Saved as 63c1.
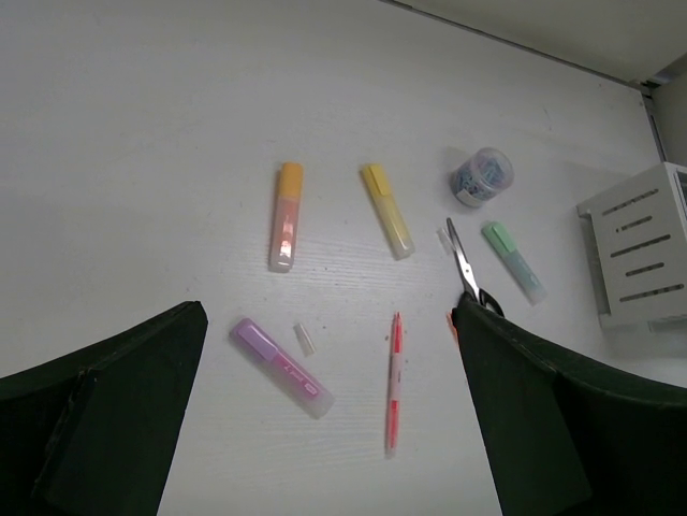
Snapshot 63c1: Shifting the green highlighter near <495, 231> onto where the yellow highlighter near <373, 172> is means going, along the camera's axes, 6.2 inches to the left, 2.6 inches up and 1.6 inches back.
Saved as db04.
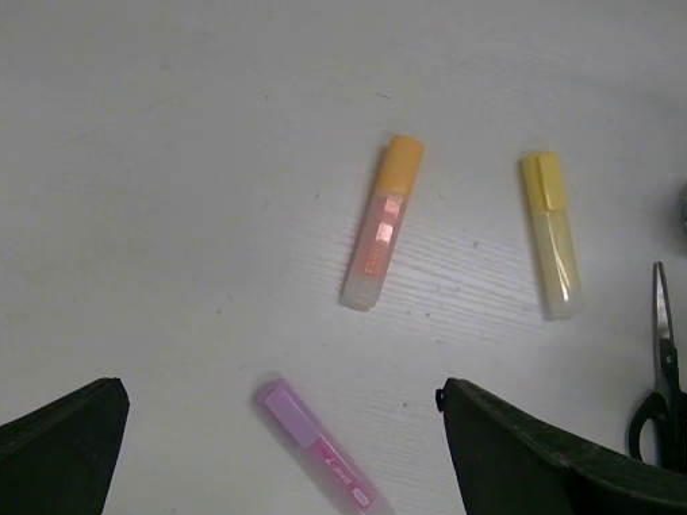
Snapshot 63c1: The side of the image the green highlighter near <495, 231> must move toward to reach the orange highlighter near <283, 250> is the left.
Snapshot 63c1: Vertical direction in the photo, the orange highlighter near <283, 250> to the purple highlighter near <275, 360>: down.
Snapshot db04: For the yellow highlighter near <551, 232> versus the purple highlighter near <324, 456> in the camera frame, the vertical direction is up.
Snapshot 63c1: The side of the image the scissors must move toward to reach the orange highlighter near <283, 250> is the left.
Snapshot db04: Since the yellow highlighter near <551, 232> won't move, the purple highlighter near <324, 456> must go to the right in the image to meet it.
